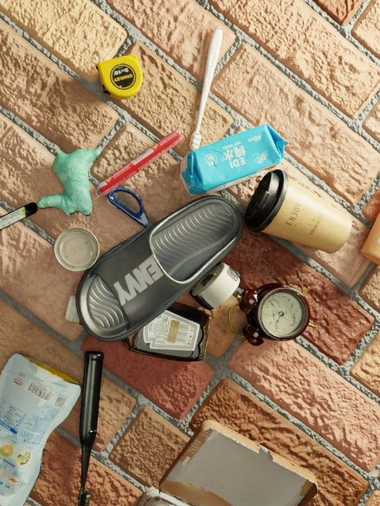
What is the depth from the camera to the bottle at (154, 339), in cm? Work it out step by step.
Edges: (64, 316), (208, 337)
Actual size across the line of sight ≈ 19.7 cm
Size in the image = √((208 − 64)² + (337 − 316)²) = 146 px
Focal length ≈ 650 px
Depth = focal length × actual size / size in the image = 650 × 19.7 / 146 = 87.7 cm
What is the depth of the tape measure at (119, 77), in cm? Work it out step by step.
Edges: (101, 83), (142, 72)
Actual size across the line of sight ≈ 5.9 cm
Size in the image = √((142 − 101)² + (83 − 72)²) = 42 px
Depth = focal length × actual size / size in the image = 650 × 5.9 / 42 = 91.3 cm
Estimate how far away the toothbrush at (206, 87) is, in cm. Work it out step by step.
Edges: (219, 26), (193, 150)
Actual size across the line of sight ≈ 17.8 cm
Size in the image = √((219 − 193)² + (150 − 26)²) = 127 px
Depth = focal length × actual size / size in the image = 650 × 17.8 / 127 = 91.1 cm
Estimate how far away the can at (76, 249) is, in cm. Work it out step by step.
Edges: (53, 249), (99, 249)
Actual size across the line of sight ≈ 5.8 cm
Size in the image = 99 − 53 = 46 px
Depth = focal length × actual size / size in the image = 650 × 5.8 / 46 = 82.0 cm
